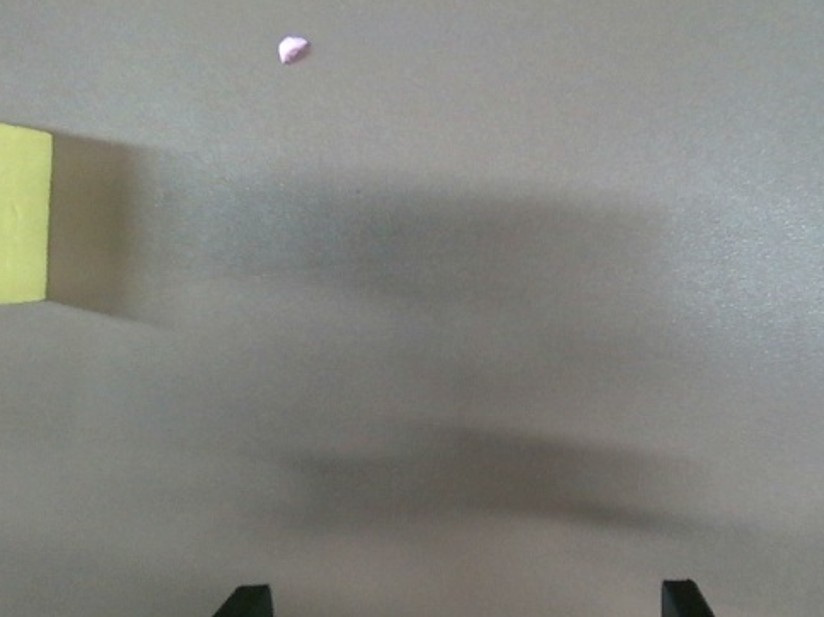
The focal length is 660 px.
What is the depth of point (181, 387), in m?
0.25
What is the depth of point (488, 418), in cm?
23.1
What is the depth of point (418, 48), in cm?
21.7
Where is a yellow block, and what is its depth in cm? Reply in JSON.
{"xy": [5, 159], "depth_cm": 22.7}
